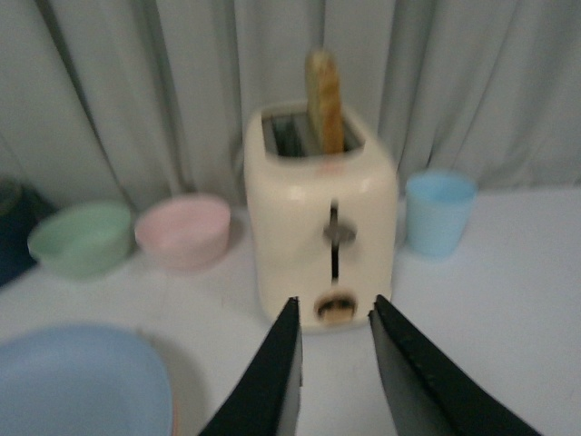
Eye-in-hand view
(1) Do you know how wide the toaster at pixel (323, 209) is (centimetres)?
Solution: 11.9 cm
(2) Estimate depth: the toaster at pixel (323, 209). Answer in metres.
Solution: 0.268 m
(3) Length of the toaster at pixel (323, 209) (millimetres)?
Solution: 173 mm
